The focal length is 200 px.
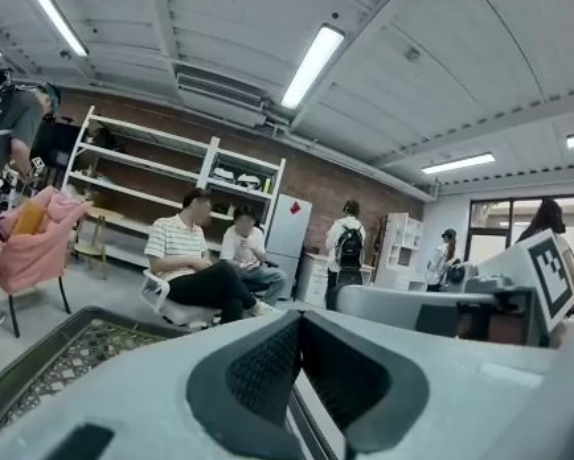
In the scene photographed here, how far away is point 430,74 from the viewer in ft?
4.722

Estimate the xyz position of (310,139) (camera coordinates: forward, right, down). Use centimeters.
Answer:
(367.1, 44.5, -178.9)

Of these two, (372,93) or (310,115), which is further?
(310,115)

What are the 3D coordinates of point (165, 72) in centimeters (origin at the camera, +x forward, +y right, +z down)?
(234.0, -195.7, -243.4)

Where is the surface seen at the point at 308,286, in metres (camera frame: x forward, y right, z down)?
(3.152, 0.344, 0.909)

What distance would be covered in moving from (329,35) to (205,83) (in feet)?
6.464

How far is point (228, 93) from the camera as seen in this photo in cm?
242.1

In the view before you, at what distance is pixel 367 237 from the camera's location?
407.5 centimetres

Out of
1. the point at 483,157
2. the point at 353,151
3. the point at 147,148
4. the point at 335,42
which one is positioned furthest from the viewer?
the point at 353,151

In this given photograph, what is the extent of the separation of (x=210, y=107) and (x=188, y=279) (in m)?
2.804

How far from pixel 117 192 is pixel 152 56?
212.5 cm

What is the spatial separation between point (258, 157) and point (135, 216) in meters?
2.286

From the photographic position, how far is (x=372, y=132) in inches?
115.89

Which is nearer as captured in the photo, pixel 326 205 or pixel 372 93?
pixel 372 93

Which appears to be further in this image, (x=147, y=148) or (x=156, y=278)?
(x=147, y=148)

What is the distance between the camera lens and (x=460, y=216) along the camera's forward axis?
377.8 centimetres

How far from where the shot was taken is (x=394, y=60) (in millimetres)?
1451

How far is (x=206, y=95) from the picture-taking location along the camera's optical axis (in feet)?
8.117

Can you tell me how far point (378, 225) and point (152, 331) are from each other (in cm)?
439.4

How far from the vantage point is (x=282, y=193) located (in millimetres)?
3541

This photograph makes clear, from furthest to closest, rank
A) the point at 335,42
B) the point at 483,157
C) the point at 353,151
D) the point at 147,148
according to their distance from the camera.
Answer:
the point at 353,151, the point at 147,148, the point at 483,157, the point at 335,42

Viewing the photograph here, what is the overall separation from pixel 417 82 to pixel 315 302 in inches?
133.14

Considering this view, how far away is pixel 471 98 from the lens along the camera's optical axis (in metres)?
1.460
